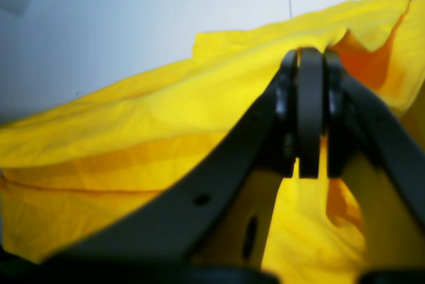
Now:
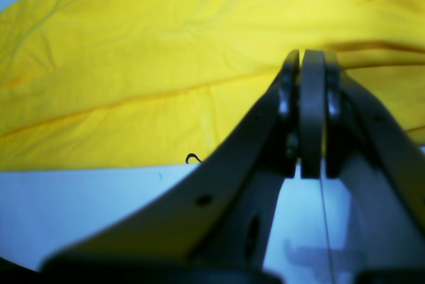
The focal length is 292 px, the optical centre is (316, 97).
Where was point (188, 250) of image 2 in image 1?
on the gripper
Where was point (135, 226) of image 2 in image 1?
on the gripper
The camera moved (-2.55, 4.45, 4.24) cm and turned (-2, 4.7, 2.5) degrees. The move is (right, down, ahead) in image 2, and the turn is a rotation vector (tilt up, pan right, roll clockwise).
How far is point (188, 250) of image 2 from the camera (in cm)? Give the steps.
In image 1: it moves with the camera, so can't triangulate
Depth: about 4.7 cm
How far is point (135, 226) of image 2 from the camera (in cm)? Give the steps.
In image 1: it moves with the camera, so can't triangulate
Depth: about 5.1 cm
